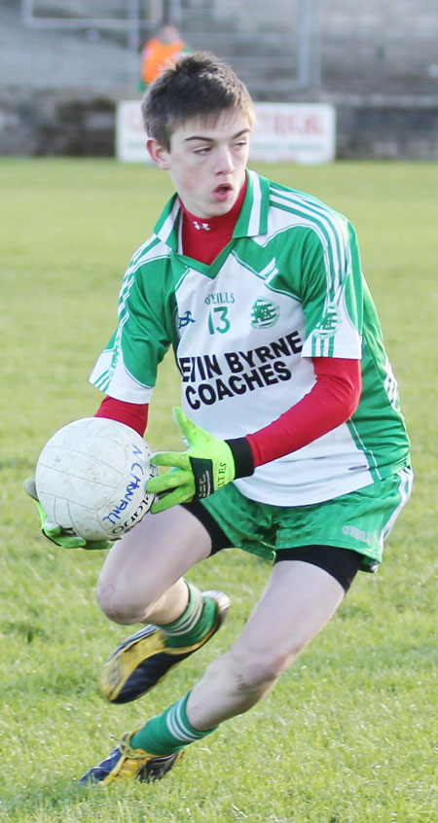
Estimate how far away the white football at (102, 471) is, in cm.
587.5
